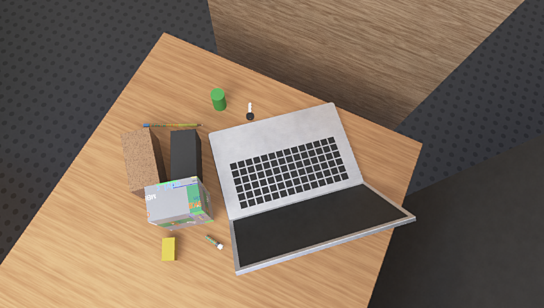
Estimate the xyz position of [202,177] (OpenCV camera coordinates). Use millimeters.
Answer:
(-164, 55, 773)

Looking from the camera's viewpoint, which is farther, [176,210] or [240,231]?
[240,231]

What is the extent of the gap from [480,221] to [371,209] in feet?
0.846

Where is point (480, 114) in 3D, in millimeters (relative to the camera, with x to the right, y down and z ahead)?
(1112, -210, 1744)

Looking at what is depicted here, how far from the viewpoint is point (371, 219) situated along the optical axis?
0.607 meters

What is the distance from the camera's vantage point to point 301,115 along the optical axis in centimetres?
82.4

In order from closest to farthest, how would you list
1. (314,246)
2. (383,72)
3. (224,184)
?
(314,246), (224,184), (383,72)

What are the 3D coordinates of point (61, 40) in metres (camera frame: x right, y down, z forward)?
(-1.156, -0.621, 1.796)

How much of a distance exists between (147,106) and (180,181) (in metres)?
0.318

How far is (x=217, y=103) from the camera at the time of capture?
0.793 meters

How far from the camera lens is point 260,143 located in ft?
2.615

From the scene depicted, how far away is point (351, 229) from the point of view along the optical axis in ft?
1.933

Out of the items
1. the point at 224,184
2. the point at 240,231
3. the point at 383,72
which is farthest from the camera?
the point at 383,72

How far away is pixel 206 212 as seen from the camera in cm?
64.8

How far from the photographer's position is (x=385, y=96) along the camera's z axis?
111.5cm

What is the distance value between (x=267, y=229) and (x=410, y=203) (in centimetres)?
69.3

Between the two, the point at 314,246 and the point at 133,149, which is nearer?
the point at 314,246

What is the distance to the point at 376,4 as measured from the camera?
0.804m

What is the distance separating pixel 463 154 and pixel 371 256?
1221 mm

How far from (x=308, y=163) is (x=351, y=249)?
0.219 metres

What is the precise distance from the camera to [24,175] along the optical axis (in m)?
1.556

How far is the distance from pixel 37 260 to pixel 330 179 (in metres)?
0.671
